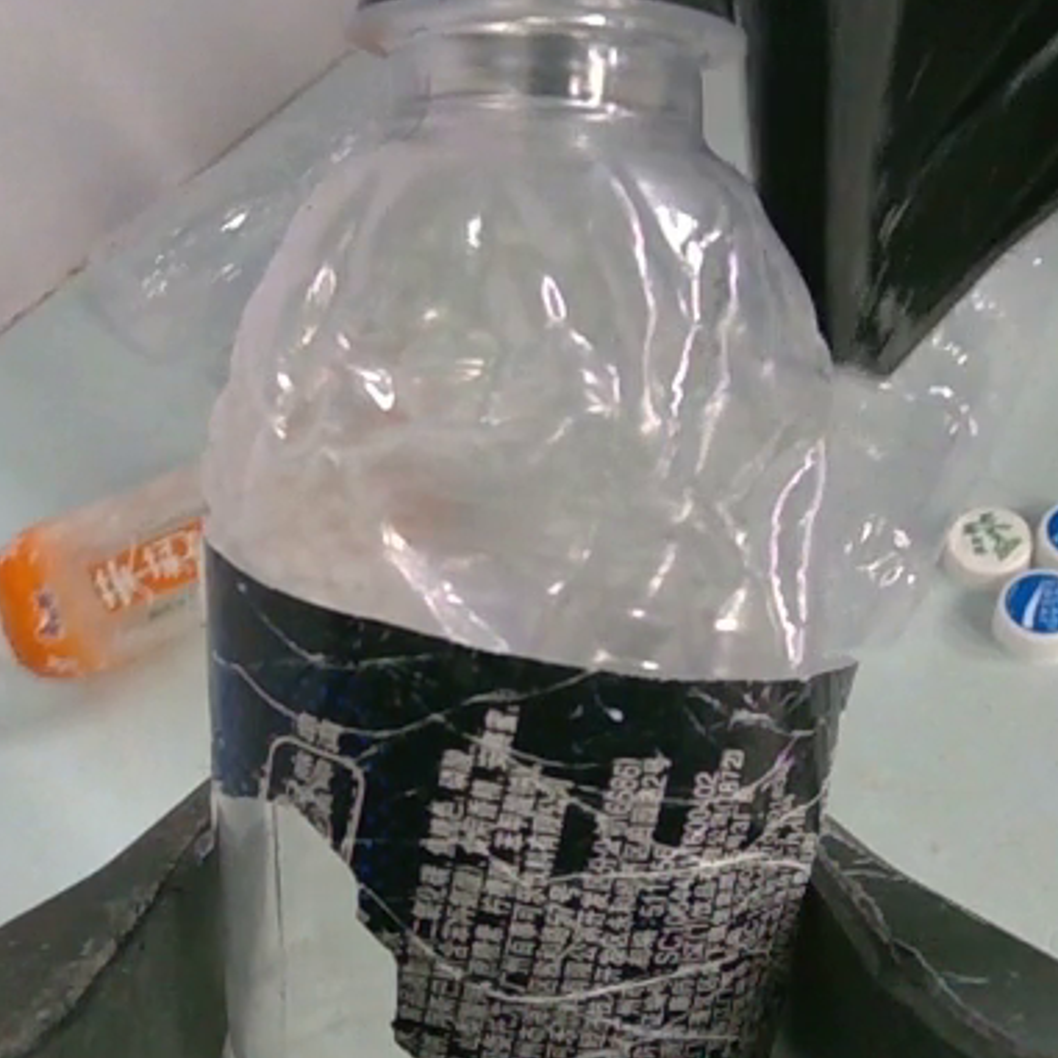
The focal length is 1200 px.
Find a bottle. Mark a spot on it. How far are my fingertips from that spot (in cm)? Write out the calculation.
Where the fingertips would meet: pixel (511, 794), depth ≈ 14.9 cm
Bottle: pixel (93, 595), depth ≈ 45.9 cm
Forward = object depth - fingertip depth = 45.9 - 14.9 = 31.0 cm
Right of the fingertips ≈ -16.6 cm
Down from the fingertips ≈ -4.0 cm
Total distance = √(forward² + right² + down²) = √(31.0² + (-16.6)² + (-4.0)²) = 35.4 cm
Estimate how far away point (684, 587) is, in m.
0.088
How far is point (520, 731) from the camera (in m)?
0.086
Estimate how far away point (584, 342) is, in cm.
8.8
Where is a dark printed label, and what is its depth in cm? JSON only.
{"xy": [567, 815], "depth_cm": 8.8}
